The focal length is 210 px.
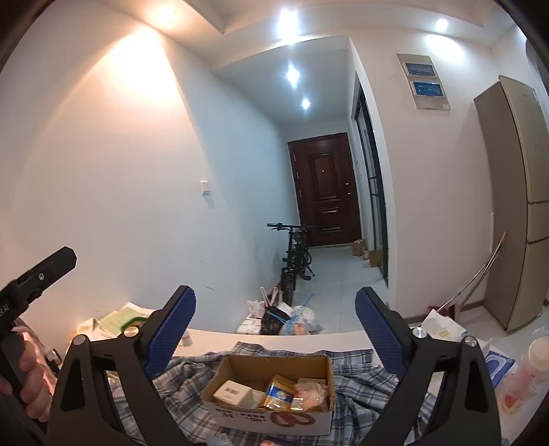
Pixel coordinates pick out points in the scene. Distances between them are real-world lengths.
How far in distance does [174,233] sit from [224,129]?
3.609 feet

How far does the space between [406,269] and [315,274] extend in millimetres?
1661

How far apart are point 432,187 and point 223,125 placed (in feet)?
5.779

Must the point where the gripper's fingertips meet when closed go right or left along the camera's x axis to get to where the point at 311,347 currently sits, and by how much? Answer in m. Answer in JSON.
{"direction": "right", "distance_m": 0.097}

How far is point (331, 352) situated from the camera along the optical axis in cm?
43.8

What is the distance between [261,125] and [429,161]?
2186mm

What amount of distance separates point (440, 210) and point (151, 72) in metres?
2.106

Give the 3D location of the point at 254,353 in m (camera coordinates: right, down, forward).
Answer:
(-0.051, 0.327, 0.488)

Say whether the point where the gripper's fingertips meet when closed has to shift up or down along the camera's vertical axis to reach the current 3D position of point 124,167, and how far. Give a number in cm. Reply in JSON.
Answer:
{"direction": "up", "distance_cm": 32.3}

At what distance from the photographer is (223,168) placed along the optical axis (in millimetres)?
1654

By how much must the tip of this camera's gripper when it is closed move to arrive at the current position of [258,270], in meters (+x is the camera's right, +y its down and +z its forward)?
(-0.154, 0.386, 1.989)

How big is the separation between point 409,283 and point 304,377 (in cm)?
135.8

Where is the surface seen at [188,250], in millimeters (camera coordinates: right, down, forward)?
(-507, 127, 1186)

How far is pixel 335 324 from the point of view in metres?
1.663

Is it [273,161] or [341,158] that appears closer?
[273,161]

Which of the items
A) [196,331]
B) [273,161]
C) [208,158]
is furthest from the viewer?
[273,161]

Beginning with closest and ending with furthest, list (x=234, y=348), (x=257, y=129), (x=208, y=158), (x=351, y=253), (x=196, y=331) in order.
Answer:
(x=234, y=348), (x=196, y=331), (x=208, y=158), (x=257, y=129), (x=351, y=253)

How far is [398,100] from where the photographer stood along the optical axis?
3.574ft

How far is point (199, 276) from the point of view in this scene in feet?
4.100

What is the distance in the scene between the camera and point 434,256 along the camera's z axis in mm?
1205

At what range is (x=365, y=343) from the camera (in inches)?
17.71

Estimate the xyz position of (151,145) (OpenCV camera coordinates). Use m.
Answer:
(-0.659, -0.450, 0.933)

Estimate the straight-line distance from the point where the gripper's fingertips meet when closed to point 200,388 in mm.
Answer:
419

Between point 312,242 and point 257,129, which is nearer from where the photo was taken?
point 257,129

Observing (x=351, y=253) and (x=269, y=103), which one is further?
(x=351, y=253)

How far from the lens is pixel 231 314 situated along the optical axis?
4.986 ft

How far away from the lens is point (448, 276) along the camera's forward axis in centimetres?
117.9
